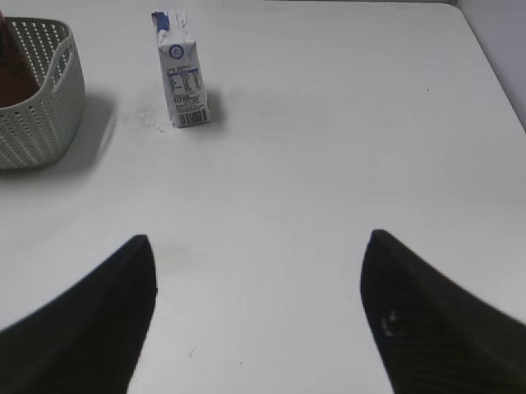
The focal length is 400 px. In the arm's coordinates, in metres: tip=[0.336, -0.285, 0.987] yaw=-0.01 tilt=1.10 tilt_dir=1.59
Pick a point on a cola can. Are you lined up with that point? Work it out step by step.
Cola can: at (12, 78)
Spot straight below the gripper: below the picture
Error right in the picture ≈ -0.230 m
Error up in the picture ≈ 0.256 m
Picture right, in the arm's axes = (cos(yaw), sin(yaw)) = (cos(-0.01), sin(-0.01)) = (1.000, -0.010)
Picture up, in the arm's axes = (-sin(yaw), cos(yaw)) = (0.010, 1.000)
Move = error right × picture right + error up × picture up = -0.230 × (1.000, -0.010) + 0.256 × (0.010, 1.000) = (-0.227, 0.258) m
Target = tip + move = (0.336, -0.285) + (-0.227, 0.258) = (0.109, -0.027) m
Length of the move = √((-0.227)² + 0.258²) = 0.344 m
Lined up (within 0.02 m)? 0.344 ≥ 0.02, so no
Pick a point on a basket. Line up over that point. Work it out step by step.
Basket: at (37, 107)
Spot straight below the gripper: below the picture
Error right in the picture ≈ -0.198 m
Error up in the picture ≈ 0.221 m
Picture right, in the arm's axes = (cos(yaw), sin(yaw)) = (cos(-0.01), sin(-0.01)) = (1.000, -0.010)
Picture up, in the arm's axes = (-sin(yaw), cos(yaw)) = (0.010, 1.000)
Move = error right × picture right + error up × picture up = -0.198 × (1.000, -0.010) + 0.221 × (0.010, 1.000) = (-0.196, 0.223) m
Target = tip + move = (0.336, -0.285) + (-0.196, 0.223) = (0.140, -0.062) m
Length of the move = √((-0.196)² + 0.223²) = 0.297 m
Lined up before the move (within 0.02 m)? 0.297 ≥ 0.02, so no
